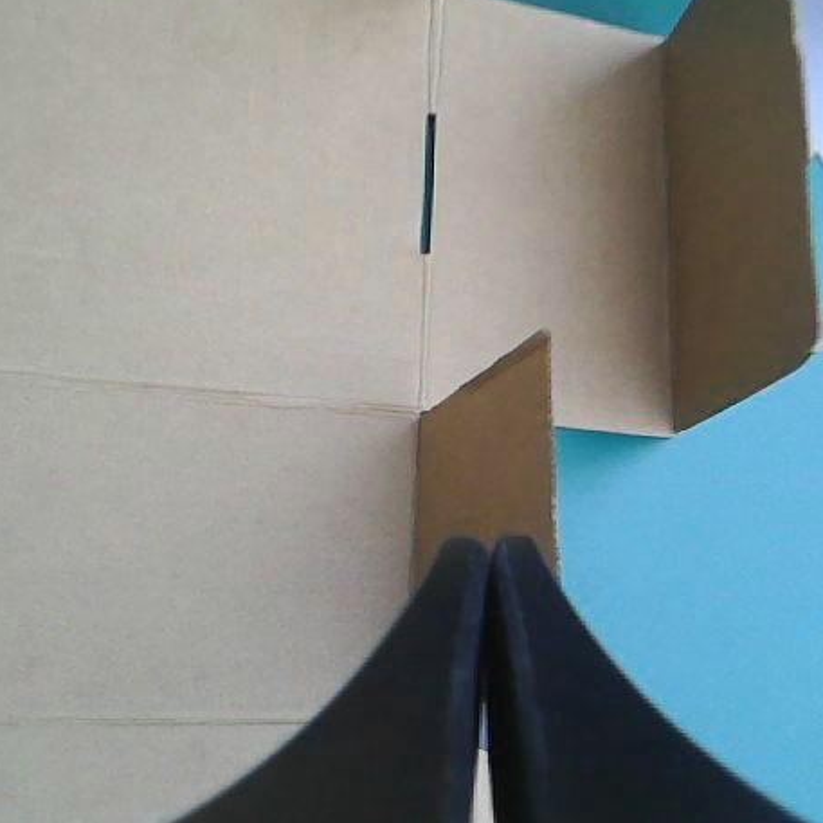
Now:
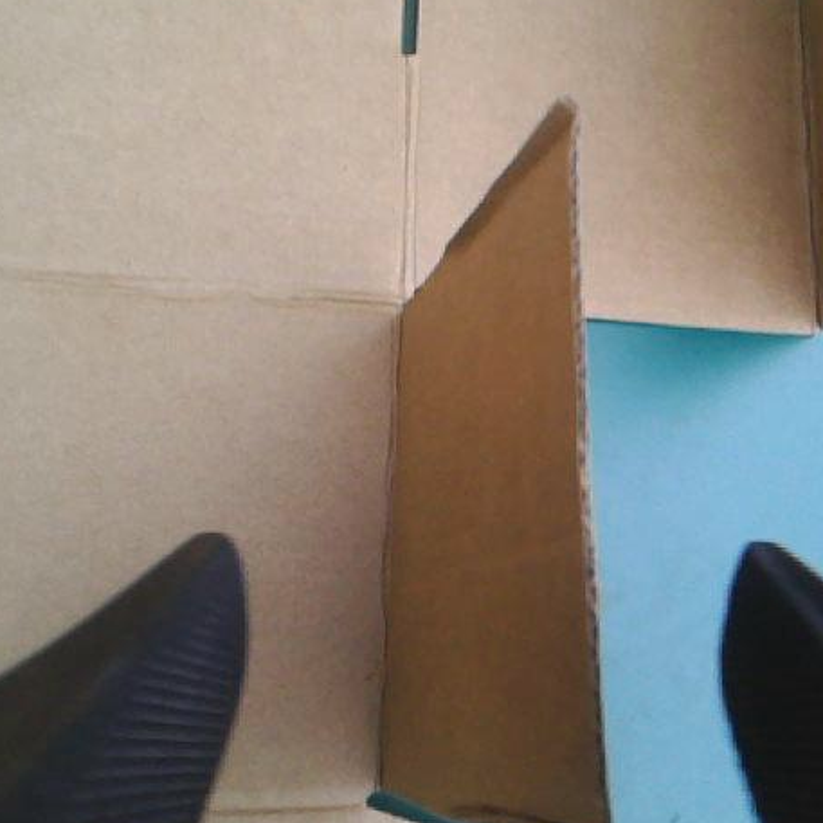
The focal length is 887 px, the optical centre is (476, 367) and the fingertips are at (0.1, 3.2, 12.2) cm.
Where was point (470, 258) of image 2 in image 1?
[480, 396]
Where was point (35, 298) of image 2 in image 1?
[194, 406]
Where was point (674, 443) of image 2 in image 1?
[583, 504]
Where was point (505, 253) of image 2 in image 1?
[505, 398]
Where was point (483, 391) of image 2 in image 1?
[490, 471]
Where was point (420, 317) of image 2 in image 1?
[437, 424]
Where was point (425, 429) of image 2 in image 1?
[444, 492]
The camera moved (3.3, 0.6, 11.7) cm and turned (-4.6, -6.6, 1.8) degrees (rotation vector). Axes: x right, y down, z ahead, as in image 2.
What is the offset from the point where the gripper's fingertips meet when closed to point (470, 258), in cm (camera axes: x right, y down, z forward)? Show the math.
In image 1: (480, 396)
Lens distortion: small
Without the rotation = (480, 396) rotated by (4.6, 6.6, -1.8) degrees = (583, 323)
Disparity in x = 583 - 470 = 113 px
Pixels from centre = 583 - 476 = 107 px
Depth = (focal length * move right - pixels from centre * move ahead) / disparity = (887 * 3.3 - 107 * 11.7) / 113 = (2927.1 - 1251.9) / 113 = 1675.2 / 113 = 14.8 cm
Right of the camera = (x - centre x) * depth / focal length = (470 - 476) * 14.8 / 887 = -0.1 cm
Down from the camera = (y - centre y) * depth / focal length = (258 - 367) * 14.8 / 887 = -1.8 cm
From the fingertips = (right, down, depth) - fingertips = (-0.1, -1.8, 14.8) - (0.1, 3.2, 12.2) = (-0.2, -5.0, 2.6) cm
Would closing now pinch that exact spot? no
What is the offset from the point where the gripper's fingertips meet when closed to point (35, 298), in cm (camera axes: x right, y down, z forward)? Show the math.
In image 1: (194, 406)
Lens distortion: small
Without the rotation = (194, 406) rotated by (4.6, 6.6, -1.8) degrees = (303, 342)
Disparity in x = 303 - 35 = 268 px
Pixels from centre = 303 - 476 = -173 px
Depth = (focal length * move right - pixels from centre * move ahead) / disparity = (887 * 3.3 - (-173) * 11.7) / 268 = (2927.1 - (-2024.1)) / 268 = 4951.2 / 268 = 18.5 cm
Right of the camera = (x - centre x) * depth / focal length = (35 - 476) * 18.5 / 887 = -9.2 cm
Down from the camera = (y - centre y) * depth / focal length = (298 - 367) * 18.5 / 887 = -1.4 cm
From the fingertips = (right, down, depth) - fingertips = (-9.2, -1.4, 18.5) - (0.1, 3.2, 12.2) = (-9.3, -4.6, 6.3) cm
Would closing now pinch that exact spot? no
